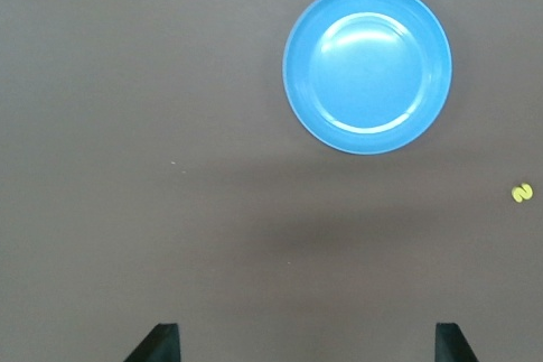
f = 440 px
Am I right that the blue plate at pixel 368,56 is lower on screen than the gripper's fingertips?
no
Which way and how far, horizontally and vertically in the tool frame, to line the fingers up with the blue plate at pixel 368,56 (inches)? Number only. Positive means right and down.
+1.9, -6.5
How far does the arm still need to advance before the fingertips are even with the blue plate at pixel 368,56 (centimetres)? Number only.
37.2
